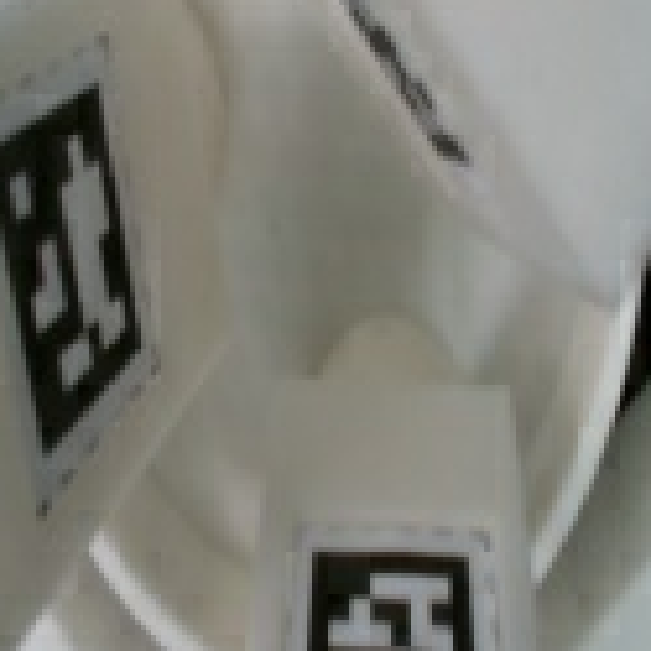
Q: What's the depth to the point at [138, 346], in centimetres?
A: 11.5 centimetres
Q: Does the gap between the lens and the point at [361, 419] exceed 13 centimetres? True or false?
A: False
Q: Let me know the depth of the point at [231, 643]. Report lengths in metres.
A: 0.144 metres
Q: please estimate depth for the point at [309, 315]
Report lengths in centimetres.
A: 15.5 centimetres
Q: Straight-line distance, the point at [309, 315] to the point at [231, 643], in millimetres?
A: 37 millimetres
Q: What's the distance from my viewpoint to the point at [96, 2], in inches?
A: 4.5 inches
